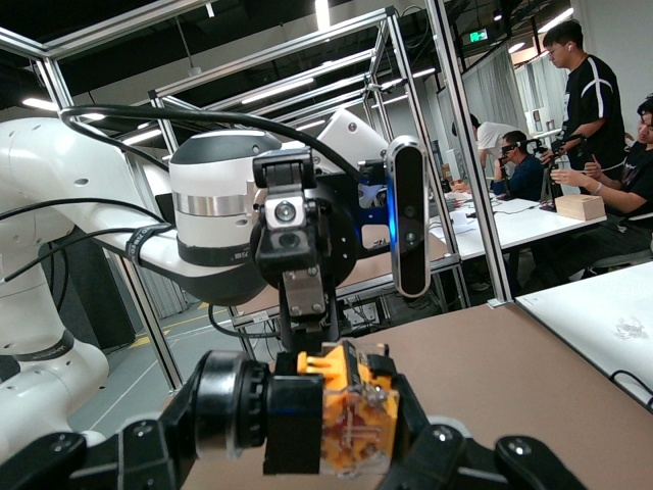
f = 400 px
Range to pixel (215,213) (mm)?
310
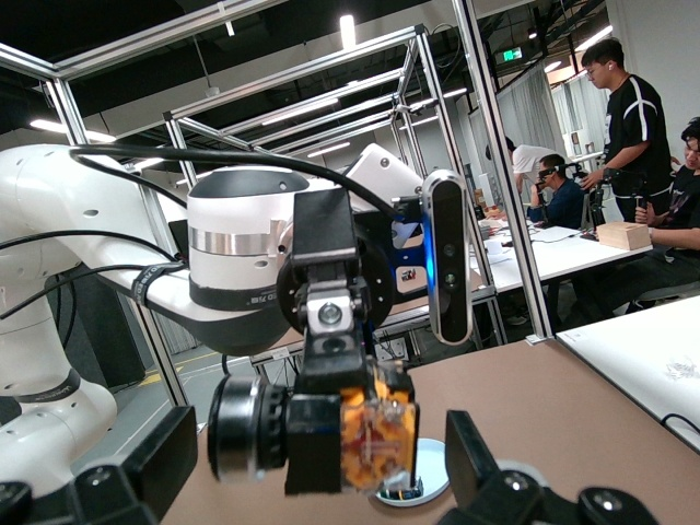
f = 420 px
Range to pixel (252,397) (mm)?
188
